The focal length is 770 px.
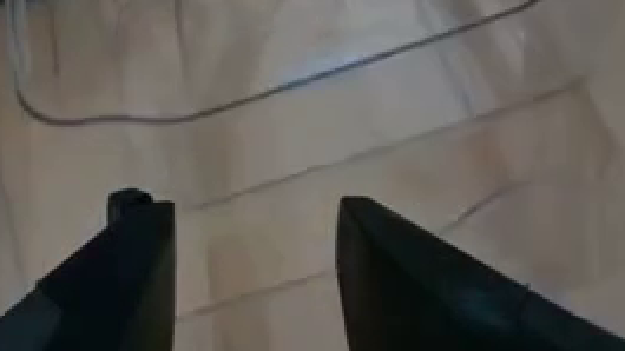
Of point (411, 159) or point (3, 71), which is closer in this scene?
point (411, 159)

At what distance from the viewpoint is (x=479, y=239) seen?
1.128ft

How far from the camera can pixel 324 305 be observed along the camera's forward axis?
342mm

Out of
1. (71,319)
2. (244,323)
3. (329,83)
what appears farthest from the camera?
(329,83)

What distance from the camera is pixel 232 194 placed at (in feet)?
1.23

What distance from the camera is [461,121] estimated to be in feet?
1.21

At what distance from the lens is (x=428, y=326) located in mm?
80

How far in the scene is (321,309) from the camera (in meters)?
0.34

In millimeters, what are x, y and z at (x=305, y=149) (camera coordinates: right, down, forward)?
(-5, -13, 378)

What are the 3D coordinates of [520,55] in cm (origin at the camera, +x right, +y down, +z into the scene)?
(9.8, -5.8, 37.9)

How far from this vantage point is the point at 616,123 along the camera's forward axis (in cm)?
35.6

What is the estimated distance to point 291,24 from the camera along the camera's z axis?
412 millimetres

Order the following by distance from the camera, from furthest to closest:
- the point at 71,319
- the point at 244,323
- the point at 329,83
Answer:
the point at 329,83
the point at 244,323
the point at 71,319

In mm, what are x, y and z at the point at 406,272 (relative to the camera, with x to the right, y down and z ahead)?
(10, 10, 84)

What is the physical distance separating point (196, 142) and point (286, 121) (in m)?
0.05

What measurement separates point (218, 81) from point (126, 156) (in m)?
0.06

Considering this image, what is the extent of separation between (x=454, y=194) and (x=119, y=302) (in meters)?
0.29

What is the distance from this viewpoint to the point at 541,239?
1.113 feet

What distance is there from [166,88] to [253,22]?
0.199ft

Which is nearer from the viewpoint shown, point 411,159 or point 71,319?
point 71,319

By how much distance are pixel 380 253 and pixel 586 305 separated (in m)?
0.26

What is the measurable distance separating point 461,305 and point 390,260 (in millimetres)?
13
